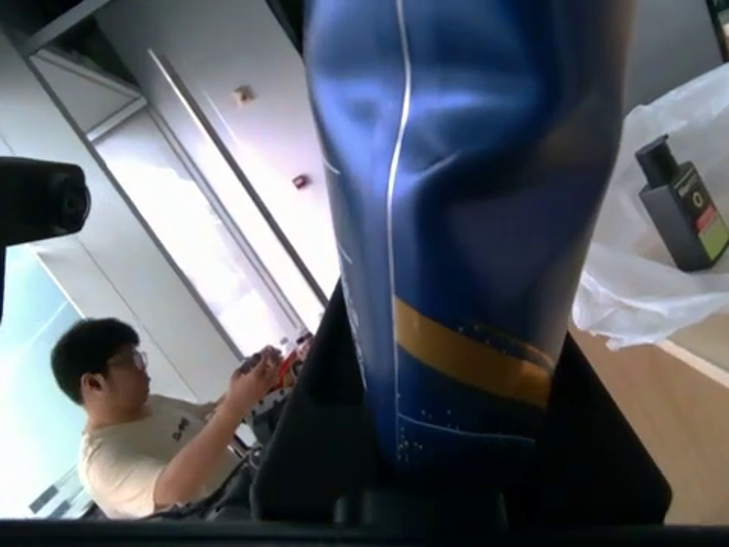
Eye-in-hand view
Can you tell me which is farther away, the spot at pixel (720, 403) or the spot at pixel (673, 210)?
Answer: The spot at pixel (720, 403).
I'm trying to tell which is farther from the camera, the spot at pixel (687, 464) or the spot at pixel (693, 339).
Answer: The spot at pixel (687, 464).
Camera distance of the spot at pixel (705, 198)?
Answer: 49.4 cm.
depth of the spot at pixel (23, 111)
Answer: 257.1 cm.
